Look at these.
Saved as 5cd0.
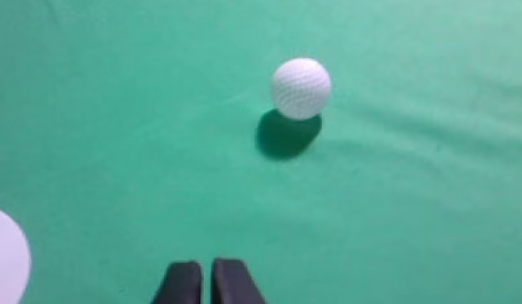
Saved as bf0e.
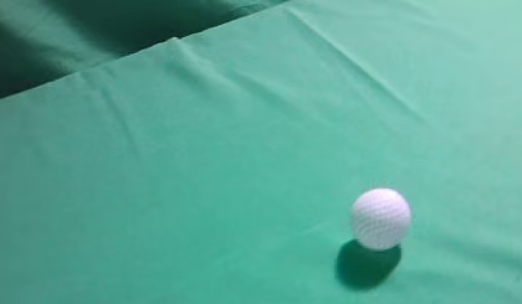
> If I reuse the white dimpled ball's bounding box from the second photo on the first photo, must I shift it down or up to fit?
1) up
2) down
1
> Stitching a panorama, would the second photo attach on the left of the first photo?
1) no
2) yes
2
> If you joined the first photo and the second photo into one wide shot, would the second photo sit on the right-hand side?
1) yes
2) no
2
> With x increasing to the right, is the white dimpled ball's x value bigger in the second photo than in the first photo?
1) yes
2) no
1
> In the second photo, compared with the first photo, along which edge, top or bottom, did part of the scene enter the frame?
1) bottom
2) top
2
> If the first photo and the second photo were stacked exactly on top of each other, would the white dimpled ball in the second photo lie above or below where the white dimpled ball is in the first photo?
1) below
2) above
1
